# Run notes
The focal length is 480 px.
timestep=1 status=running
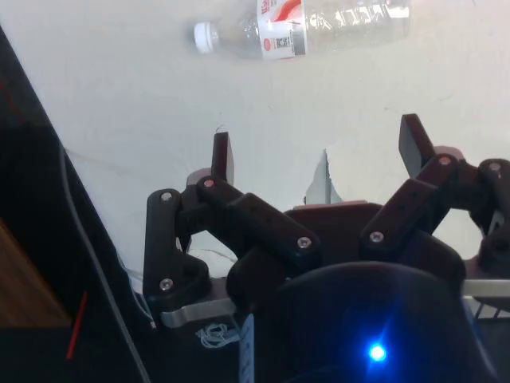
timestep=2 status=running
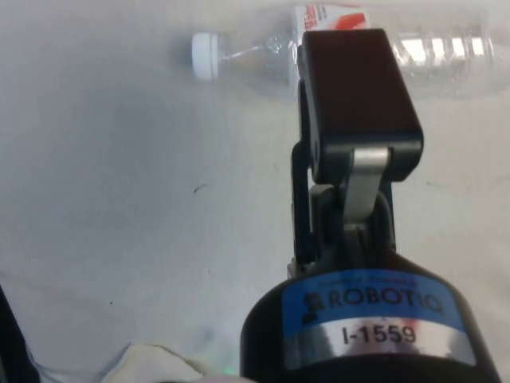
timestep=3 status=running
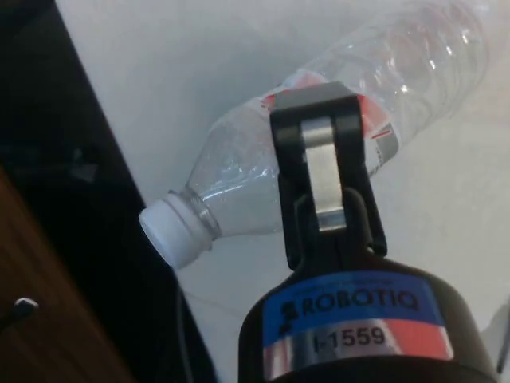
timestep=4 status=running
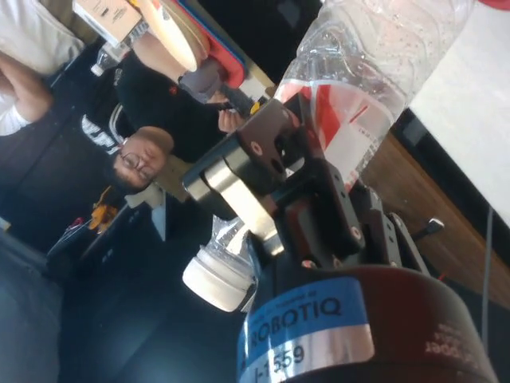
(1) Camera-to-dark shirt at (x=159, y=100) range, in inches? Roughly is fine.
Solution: 71
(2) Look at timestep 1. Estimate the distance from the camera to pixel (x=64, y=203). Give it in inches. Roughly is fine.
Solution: 55
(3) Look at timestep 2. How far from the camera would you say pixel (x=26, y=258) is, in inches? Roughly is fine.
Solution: 21
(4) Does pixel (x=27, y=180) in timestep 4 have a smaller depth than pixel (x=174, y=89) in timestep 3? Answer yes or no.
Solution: No.
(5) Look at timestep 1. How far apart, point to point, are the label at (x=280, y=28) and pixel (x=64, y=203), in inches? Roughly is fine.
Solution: 43
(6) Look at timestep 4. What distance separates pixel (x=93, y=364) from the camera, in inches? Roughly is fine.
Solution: 118
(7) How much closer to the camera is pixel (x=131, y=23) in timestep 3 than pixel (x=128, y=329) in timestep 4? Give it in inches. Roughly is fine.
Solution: 102
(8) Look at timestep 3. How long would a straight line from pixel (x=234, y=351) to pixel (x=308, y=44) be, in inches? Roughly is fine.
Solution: 18
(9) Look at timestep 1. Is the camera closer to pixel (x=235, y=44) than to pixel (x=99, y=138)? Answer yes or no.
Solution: Yes.
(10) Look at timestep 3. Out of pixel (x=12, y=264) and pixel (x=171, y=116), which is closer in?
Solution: pixel (x=171, y=116)
